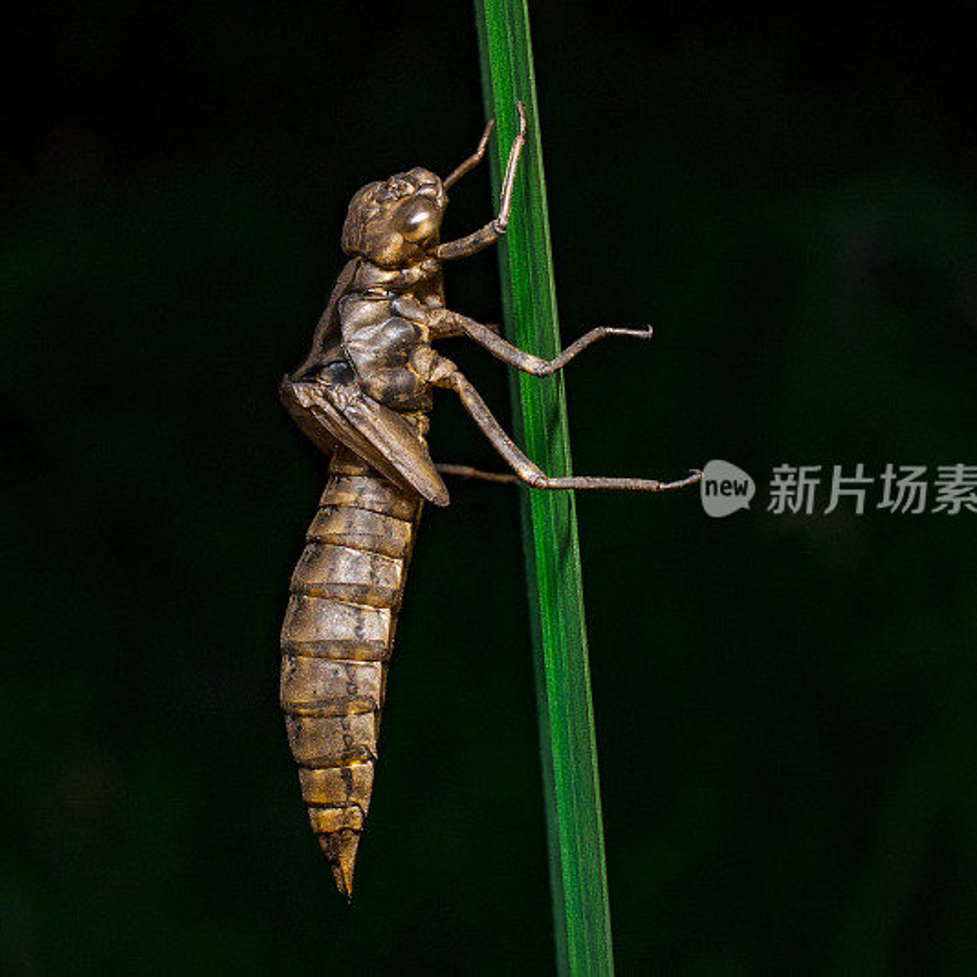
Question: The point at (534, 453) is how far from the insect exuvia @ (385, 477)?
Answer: roughly 1.2 cm

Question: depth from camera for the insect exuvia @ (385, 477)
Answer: roughly 11.5 cm

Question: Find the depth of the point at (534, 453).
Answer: roughly 10.7 cm

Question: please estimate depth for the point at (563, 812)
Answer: roughly 10.2 cm

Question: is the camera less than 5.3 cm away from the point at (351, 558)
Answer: no

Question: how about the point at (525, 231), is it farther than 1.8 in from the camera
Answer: yes

